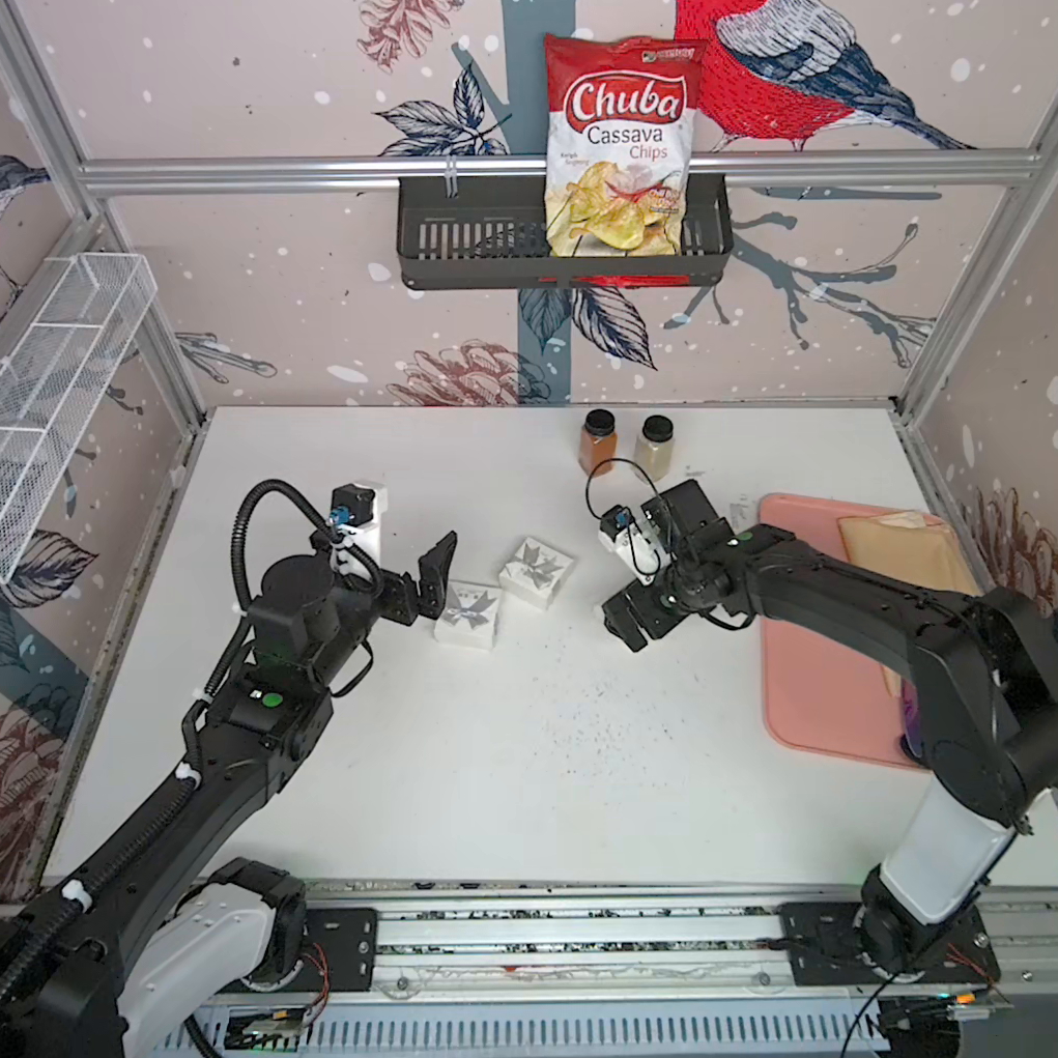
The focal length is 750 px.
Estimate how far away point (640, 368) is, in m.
1.225
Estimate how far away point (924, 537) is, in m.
1.055
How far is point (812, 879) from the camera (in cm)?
79.5
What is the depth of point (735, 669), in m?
0.936
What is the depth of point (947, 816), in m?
0.552
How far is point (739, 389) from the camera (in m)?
1.258
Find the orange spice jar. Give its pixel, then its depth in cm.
(598, 435), 108.1 cm
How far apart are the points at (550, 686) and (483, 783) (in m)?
0.143
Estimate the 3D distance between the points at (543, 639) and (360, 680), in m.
0.312
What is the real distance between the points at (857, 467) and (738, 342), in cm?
26.6
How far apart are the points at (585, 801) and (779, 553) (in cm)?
38.3
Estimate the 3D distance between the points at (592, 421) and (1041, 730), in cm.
68.1
